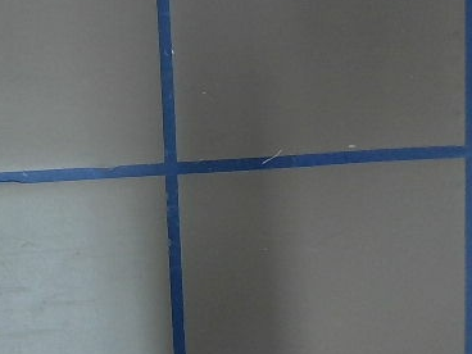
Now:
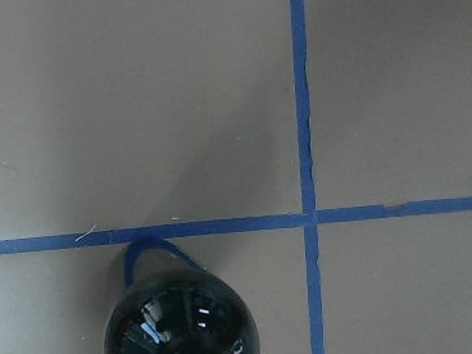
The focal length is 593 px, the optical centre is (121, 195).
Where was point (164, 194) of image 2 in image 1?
[343, 124]
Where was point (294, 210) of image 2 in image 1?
[457, 143]
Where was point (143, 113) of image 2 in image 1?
[328, 52]
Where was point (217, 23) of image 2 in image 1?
out of view
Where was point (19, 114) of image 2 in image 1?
[220, 50]
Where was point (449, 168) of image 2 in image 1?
out of view
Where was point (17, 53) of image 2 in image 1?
out of view
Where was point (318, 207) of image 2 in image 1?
out of view
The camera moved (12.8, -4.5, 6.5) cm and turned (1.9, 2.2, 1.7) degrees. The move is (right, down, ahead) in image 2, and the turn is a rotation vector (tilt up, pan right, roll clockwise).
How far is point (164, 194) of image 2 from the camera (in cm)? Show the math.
Same point in image 1: (343, 124)
Lens distortion: small
Corrected for the turn = (343, 124) rotated by (-1.9, -2.2, -1.7) degrees = (315, 139)
Parallax in x = 315 - 164 = 151 px
Pixels from centre = 315 - 121 = 194 px
Depth = (focal length * move right - pixels from centre * move ahead) / parallax = (593 * 12.8 - 194 * 6.5) / 151 = (7590.4 - 1261) / 151 = 6329.4 / 151 = 41.9 cm
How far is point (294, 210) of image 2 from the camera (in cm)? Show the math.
Same point in image 1: (457, 143)
Lens distortion: small
Corrected for the turn = (457, 143) rotated by (-1.9, -2.2, -1.7) degrees = (425, 154)
Parallax in x = 425 - 294 = 131 px
Pixels from centre = 425 - 121 = 304 px
Depth = (focal length * move right - pixels from centre * move ahead) / parallax = (593 * 12.8 - 304 * 6.5) / 131 = (7590.4 - 1976) / 131 = 5614.4 / 131 = 42.9 cm
